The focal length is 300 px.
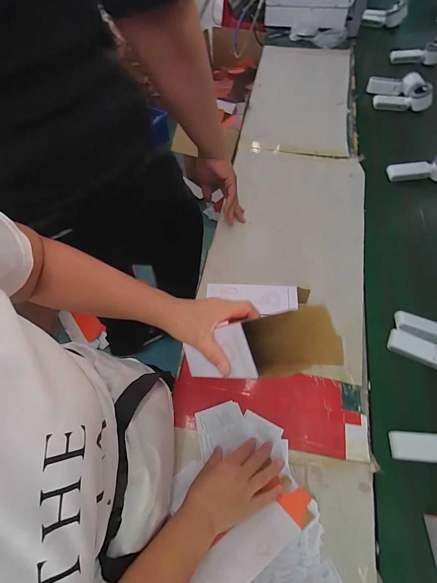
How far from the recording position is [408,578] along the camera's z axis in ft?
1.36

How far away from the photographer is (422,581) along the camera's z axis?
1.328ft

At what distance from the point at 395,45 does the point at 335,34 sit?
256 millimetres

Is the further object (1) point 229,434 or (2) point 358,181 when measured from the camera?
(2) point 358,181

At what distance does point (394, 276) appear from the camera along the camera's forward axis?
3.410 ft

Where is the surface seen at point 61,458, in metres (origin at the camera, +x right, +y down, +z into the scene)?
(-0.095, 0.102, 0.180)

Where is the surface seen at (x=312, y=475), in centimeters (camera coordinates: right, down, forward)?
(15.0, 29.4, 46.2)

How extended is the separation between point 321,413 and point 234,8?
7.267ft

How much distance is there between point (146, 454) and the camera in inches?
13.24

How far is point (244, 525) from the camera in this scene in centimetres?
39.1

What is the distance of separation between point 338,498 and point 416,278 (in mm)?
811

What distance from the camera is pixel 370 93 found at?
1029 millimetres

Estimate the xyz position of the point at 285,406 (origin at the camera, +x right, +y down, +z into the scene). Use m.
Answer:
(0.120, 0.205, 0.518)

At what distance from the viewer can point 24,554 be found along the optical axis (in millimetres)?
154

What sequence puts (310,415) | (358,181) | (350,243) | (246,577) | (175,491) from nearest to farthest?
(246,577) < (175,491) < (310,415) < (350,243) < (358,181)

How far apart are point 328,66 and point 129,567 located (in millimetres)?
1460

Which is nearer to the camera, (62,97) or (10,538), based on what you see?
(10,538)

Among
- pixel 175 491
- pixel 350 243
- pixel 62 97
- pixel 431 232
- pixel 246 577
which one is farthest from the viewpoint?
pixel 431 232

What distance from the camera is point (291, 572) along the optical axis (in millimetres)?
394

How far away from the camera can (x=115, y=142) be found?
458 millimetres

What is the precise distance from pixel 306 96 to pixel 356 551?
1.16 metres

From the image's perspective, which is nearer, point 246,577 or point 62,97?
point 246,577

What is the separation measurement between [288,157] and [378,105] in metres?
0.39
